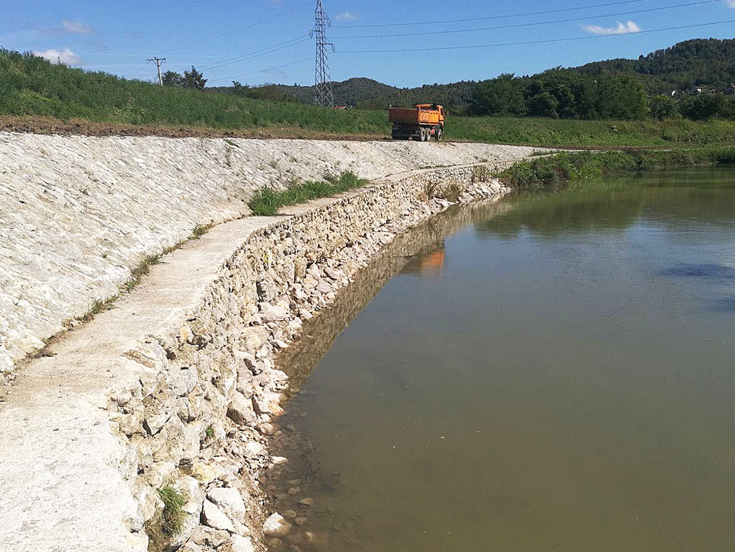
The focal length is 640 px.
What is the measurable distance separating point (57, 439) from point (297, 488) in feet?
9.07

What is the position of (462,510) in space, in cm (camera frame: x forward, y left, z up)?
(609, -90, -222)

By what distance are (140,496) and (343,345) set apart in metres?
6.60

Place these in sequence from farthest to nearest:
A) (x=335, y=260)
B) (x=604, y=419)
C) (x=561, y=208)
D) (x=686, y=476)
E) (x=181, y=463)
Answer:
(x=561, y=208) → (x=335, y=260) → (x=604, y=419) → (x=686, y=476) → (x=181, y=463)

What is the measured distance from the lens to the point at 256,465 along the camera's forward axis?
6719 millimetres

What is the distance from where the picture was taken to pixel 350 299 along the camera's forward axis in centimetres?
1341

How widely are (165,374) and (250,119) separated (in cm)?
2708

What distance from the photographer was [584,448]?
7.16 meters

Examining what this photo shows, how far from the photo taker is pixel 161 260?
9.29 meters

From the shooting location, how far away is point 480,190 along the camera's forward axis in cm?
3178

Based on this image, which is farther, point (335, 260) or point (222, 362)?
point (335, 260)

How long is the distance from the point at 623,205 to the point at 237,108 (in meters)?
19.5

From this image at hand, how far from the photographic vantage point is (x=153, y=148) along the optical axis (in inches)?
562

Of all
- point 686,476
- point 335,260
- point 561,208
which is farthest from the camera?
point 561,208

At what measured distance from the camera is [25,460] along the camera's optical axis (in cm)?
398

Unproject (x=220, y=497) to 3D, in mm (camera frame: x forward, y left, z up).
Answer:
(5526, 1267, -1913)

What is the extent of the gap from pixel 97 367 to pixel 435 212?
21752mm

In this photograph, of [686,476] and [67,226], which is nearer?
[686,476]

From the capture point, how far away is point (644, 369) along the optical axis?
30.5 feet

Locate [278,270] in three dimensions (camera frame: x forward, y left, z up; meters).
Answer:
(12.26, 1.72, 0.11)

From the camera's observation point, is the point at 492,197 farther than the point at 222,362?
Yes

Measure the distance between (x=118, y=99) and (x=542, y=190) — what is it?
22042 mm

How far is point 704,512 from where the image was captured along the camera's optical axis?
6060mm
